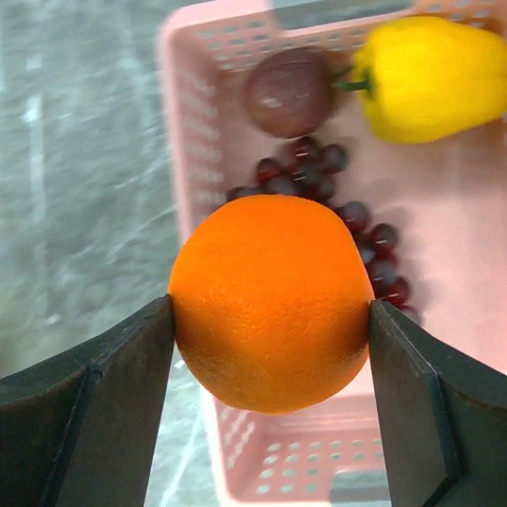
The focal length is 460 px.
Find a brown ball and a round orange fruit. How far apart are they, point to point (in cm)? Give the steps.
Brown ball: at (288, 87), depth ~ 27.7 cm
Round orange fruit: at (269, 285), depth ~ 13.2 cm
Offset across the image ~ 10.9 cm
Depth offset = 27.7 - 13.2 = 14.5 cm
Straight-line distance = sqrt(offset across the image**2 + depth offset**2) = sqrt(10.9**2 + 14.5**2) = 18.1 cm
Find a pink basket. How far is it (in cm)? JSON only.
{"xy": [472, 190], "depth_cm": 31.7}
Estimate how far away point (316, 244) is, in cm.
14.0
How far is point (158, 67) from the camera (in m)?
0.341
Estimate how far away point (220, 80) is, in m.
0.323
